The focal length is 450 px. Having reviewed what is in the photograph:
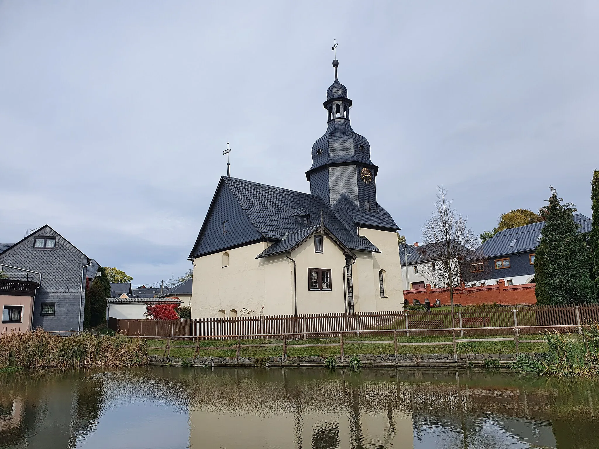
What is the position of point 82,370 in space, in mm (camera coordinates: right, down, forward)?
(-9146, 6161, 19109)

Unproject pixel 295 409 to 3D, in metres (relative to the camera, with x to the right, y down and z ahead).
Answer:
(-0.09, 4.12, 10.05)

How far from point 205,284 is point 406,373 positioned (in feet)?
55.8

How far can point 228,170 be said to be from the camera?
31.2 metres

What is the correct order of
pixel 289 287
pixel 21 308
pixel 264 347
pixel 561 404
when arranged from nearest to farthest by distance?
pixel 561 404, pixel 264 347, pixel 289 287, pixel 21 308

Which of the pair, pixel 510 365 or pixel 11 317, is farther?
pixel 11 317

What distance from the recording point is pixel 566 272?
64.6 feet

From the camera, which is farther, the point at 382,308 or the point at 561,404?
the point at 382,308

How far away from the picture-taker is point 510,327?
16.7 metres

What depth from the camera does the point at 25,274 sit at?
102ft

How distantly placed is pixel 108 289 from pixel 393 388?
36882 millimetres

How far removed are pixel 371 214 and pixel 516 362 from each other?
18815 millimetres

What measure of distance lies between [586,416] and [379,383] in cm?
594

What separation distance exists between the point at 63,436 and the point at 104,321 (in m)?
32.9

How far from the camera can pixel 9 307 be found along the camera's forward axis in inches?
1081

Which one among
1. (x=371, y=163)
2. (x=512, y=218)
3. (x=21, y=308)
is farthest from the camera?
(x=512, y=218)

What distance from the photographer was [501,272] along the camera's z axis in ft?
152

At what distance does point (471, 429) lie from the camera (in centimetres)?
802

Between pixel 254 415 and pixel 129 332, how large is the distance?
65.4 feet

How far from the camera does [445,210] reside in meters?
31.4

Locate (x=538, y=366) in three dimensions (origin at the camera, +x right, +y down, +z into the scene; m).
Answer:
(7.51, 4.48, 14.27)

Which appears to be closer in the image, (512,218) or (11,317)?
(11,317)

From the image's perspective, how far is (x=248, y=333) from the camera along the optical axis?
2192 centimetres
